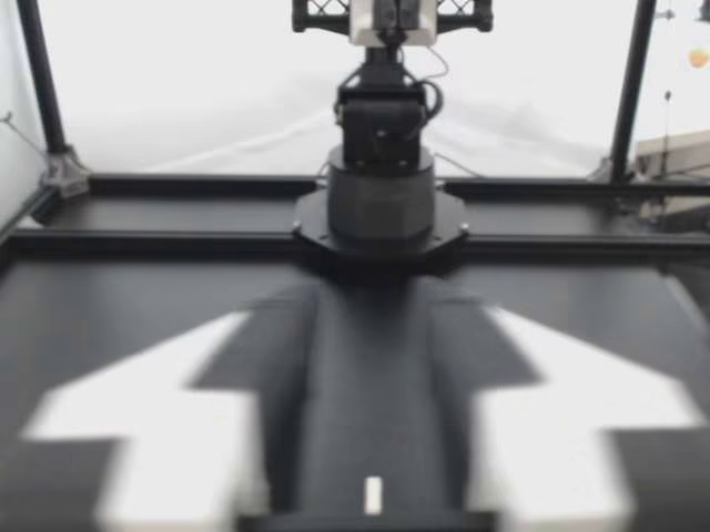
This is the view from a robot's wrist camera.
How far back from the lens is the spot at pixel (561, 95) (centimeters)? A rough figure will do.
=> about 91 cm
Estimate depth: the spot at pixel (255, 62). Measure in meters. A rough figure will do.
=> about 0.89 m
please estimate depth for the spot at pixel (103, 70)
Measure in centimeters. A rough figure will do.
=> about 88 cm
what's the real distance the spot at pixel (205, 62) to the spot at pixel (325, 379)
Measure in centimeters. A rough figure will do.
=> about 53 cm
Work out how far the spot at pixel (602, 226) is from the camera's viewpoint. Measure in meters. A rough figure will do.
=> about 0.75 m
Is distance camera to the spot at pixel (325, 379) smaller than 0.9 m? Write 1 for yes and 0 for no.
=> 1
